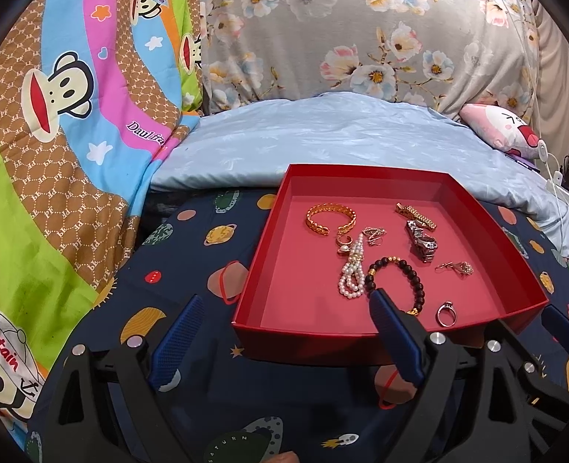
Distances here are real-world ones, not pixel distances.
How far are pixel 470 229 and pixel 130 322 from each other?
38.4 cm

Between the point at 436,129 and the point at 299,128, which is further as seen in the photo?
the point at 436,129

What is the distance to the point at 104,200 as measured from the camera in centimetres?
28.7

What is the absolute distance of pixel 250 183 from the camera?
1.078 feet

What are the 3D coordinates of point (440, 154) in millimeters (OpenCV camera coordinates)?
(342, -168, 393)

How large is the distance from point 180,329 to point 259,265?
85 millimetres

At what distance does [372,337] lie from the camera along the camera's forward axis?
0.328ft

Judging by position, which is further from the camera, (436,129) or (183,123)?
(436,129)

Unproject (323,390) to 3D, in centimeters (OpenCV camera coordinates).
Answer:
(2.5, 10.2, 11.8)

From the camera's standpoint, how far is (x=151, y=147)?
0.395 m

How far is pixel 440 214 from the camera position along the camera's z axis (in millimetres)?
264

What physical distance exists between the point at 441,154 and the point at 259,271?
18.83 inches

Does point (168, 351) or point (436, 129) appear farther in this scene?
point (436, 129)

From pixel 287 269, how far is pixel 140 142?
43.2 centimetres

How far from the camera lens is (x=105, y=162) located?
1.028 ft

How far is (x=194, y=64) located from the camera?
0.688 m

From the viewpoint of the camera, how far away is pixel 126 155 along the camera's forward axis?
354 mm

